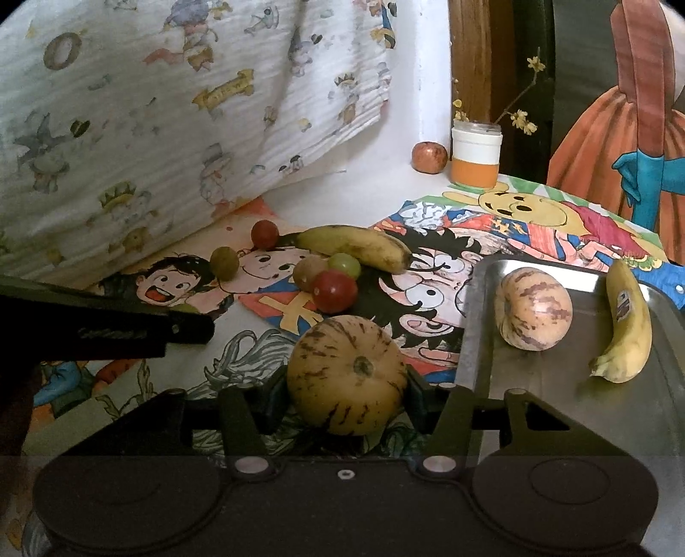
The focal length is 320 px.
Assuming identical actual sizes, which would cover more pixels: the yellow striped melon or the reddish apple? the yellow striped melon
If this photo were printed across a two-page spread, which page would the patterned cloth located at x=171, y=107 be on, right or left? left
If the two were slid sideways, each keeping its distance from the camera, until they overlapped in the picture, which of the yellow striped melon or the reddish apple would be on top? the yellow striped melon
